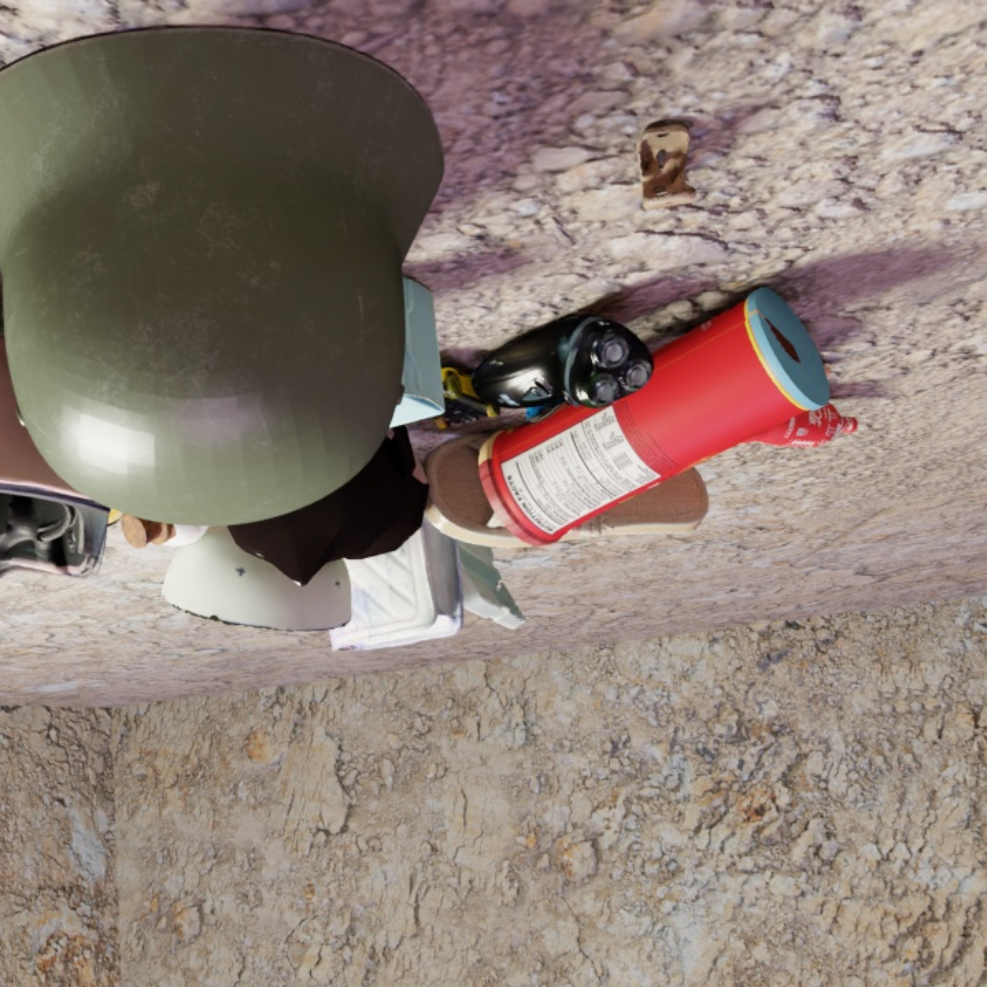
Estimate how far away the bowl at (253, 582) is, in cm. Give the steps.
Edge pixels: (170, 560), (351, 608)
Actual span parallel to the image plane: about 15.0 cm
Span in pixels = sqrt((351 - 170)^2 + (608 - 560)^2) = 187 px
Focal length: about 1260 px
Depth = focal length * actual span / span in pixels = 1260 * 15.0 / 187 = 101.1 cm
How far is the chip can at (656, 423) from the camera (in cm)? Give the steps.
Edge pixels: (491, 502), (811, 337)
Actual span parallel to the image plane: about 23.4 cm
Span in pixels = sqrt((811 - 491)^2 + (502 - 337)^2) = 360 px
Depth = focal length * actual span / span in pixels = 1260 * 23.4 / 360 = 81.9 cm
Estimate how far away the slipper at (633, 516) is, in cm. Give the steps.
Edge pixels: (422, 467), (706, 515)
Actual span parallel to the image plane: about 23.4 cm
Span in pixels = sqrt((706 - 422)^2 + (515 - 467)^2) = 288 px
Depth = focal length * actual span / span in pixels = 1260 * 23.4 / 288 = 102.4 cm
